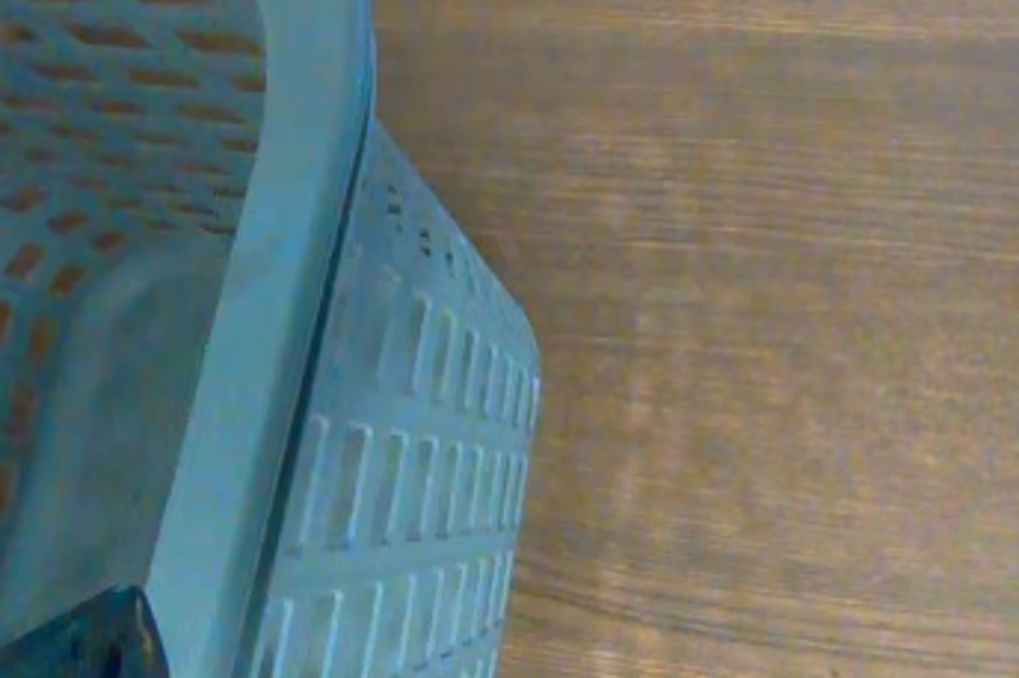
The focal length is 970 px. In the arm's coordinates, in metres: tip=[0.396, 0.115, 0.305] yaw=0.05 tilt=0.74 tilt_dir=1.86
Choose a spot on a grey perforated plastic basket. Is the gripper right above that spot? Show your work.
Grey perforated plastic basket: pixel (117, 341)
Going straight down, the gripper lands at: (802, 569)
Offset right in the image ≈ -0.315 m
Offset up in the image ≈ 0.100 m
Image right, in the arm's axes = (cos(yaw), sin(yaw)) = (cos(0.05), sin(0.05)) = (0.999, 0.050)
Image up, in the arm's axes = (-sin(yaw), cos(yaw)) = (-0.050, 0.999)
Move = offset right × image right + offset up × image up = -0.315 × (0.999, 0.050) + 0.100 × (-0.050, 0.999) = (-0.320, 0.084) m
Goal = tip + move = (0.396, 0.115) + (-0.320, 0.084) = (0.076, 0.199) m
Length of the move = √((-0.320)² + 0.084²) = 0.331 m
Lined up (within 0.02 m)? 0.331 ≥ 0.02, so no
